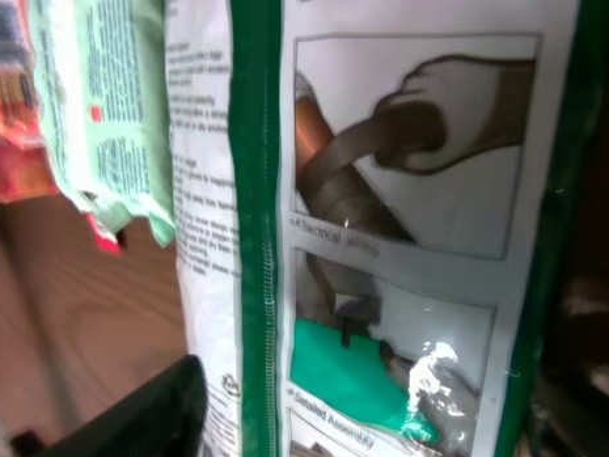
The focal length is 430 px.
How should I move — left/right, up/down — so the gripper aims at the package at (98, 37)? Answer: 8.5 centimetres to the left / 7.2 centimetres up
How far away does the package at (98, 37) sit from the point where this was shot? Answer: about 13.9 centimetres
